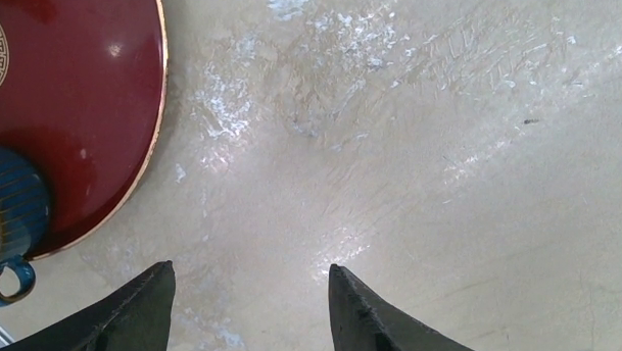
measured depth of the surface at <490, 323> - 33 cm
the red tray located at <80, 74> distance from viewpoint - 28 cm
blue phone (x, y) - blue phone not found
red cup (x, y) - not visible
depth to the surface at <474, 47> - 28 cm
